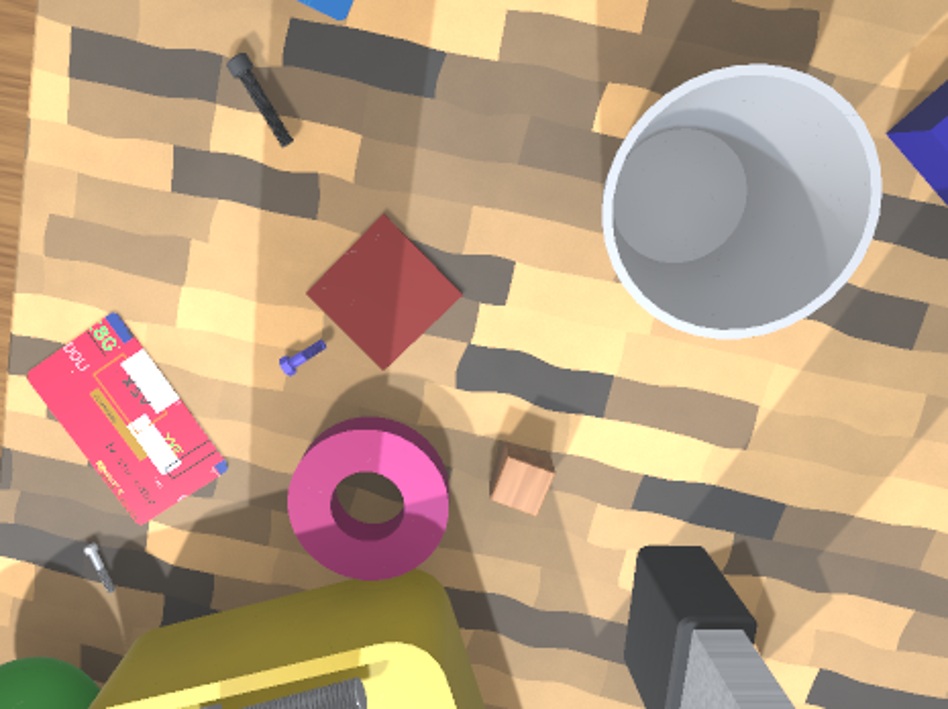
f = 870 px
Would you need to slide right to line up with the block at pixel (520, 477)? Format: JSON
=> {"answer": true}
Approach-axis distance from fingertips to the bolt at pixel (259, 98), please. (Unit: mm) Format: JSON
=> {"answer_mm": 256}
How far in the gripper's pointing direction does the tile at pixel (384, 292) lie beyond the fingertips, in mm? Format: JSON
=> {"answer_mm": 248}
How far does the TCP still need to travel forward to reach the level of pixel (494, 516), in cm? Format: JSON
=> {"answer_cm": 23.6}
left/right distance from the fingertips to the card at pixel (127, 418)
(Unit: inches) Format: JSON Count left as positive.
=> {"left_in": 3.8}
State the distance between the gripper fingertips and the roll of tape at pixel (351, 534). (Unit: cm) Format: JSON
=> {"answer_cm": 25.4}
